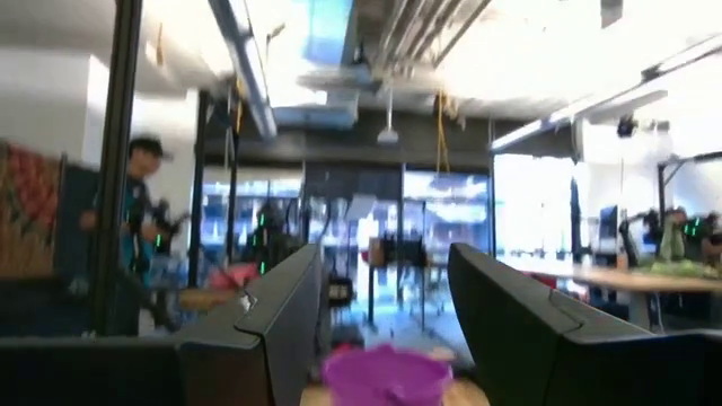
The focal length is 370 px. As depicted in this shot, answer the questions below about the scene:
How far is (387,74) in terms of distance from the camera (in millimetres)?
3751

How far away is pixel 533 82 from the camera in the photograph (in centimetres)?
383.5

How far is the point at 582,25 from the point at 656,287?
2.008 meters

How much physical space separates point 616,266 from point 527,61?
6.884 feet

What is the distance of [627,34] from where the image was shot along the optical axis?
2.884 m

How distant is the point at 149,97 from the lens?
361.5cm

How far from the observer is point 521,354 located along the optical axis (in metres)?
0.070

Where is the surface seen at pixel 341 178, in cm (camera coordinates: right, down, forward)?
(-24.7, -29.1, 485.7)

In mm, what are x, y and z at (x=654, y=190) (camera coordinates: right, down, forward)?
(3043, -111, 3758)

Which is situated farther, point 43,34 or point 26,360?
point 43,34

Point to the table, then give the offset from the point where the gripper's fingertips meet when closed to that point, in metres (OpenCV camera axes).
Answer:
[209,299], offset (-0.719, 0.445, 1.615)

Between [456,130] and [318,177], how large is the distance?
78.09 inches

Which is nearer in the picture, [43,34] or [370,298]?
[43,34]

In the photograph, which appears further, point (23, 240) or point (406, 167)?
point (406, 167)

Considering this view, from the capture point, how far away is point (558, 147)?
5012 millimetres

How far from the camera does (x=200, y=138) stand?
383.9 cm

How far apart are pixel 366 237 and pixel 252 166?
1.756m

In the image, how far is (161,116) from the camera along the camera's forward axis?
365.1 centimetres
